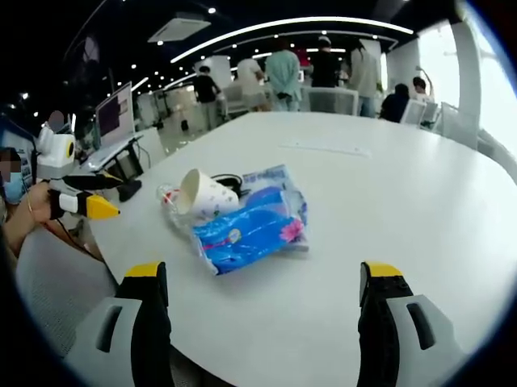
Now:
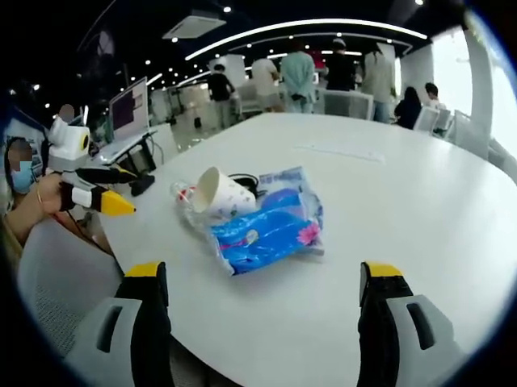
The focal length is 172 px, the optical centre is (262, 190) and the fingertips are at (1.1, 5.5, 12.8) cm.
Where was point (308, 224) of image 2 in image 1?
[291, 221]
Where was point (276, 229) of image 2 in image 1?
[259, 227]
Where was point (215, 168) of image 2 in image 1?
[196, 169]
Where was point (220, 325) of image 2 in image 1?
[208, 325]
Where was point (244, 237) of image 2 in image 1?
[227, 236]
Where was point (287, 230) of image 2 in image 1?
[270, 227]
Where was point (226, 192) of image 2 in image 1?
[207, 192]
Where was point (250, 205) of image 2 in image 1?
[233, 205]
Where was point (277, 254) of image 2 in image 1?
[260, 252]
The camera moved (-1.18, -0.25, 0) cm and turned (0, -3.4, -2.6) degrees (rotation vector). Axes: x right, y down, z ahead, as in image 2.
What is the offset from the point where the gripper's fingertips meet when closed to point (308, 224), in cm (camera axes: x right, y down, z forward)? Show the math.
Match in image 1: (291, 221)
Lens distortion: small
Without the rotation = (291, 221) rotated by (0, 3.4, 2.6) degrees = (300, 223)
Disparity in x = 300 - 308 = -8 px, too small to triangulate
Estimated depth ≈ 22.0 cm
Right of the camera ≈ 6.2 cm
Down from the camera ≈ 4.6 cm
Offset = (right, down, depth) - fingertips = (6.2, 4.6, 22.0) - (1.1, 5.5, 12.8) = (5.1, -0.9, 9.2) cm
Between the fingers? no
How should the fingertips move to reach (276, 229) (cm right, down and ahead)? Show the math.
Match in image 1: (259, 227)
Lens distortion: small
Without the rotation = (259, 227) rotated by (0, 3.4, 2.6) degrees = (268, 227)
Disparity in x = 268 - 276 = -8 px, too small to triangulate
Estimated depth ≈ 21.6 cm
Right of the camera ≈ 1.9 cm
Down from the camera ≈ 5.0 cm
Offset = (right, down, depth) - fingertips = (1.9, 5.0, 21.6) - (1.1, 5.5, 12.8) = (0.8, -0.5, 8.8) cm
Between the fingers? no
